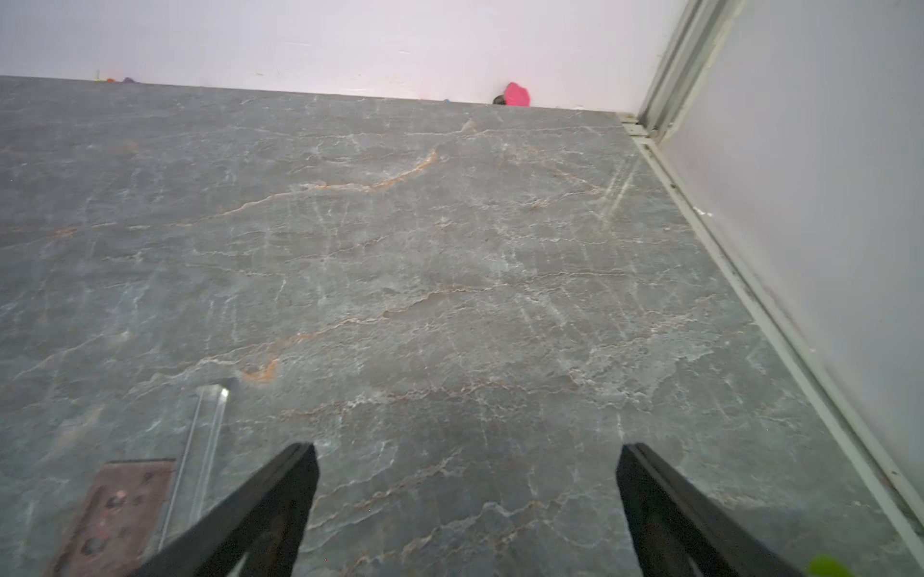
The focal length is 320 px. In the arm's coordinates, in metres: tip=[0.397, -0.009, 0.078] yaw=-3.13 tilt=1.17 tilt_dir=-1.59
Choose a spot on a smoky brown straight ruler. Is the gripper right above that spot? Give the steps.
Smoky brown straight ruler: at (121, 499)
Where the gripper would land: (454, 505)
Offset right in the picture ~ -0.142 m
Offset up in the picture ~ -0.001 m
Picture right, in the arm's axes = (cos(yaw), sin(yaw)) = (cos(-3.13), sin(-3.13)) = (-1.000, -0.012)
Picture up, in the arm's axes = (-sin(yaw), cos(yaw)) = (0.012, -1.000)
Move = offset right * picture right + offset up * picture up = -0.142 * (-1.000, -0.012) + (-0.001) * (0.012, -1.000) = (0.142, 0.003) m
New position = tip + move = (0.397, -0.009) + (0.142, 0.003) = (0.539, -0.006) m
Length of the move = sqrt(0.142**2 + 0.003**2) = 0.142 m
Lined up (within 0.02 m)? 0.142 >= 0.02, so no
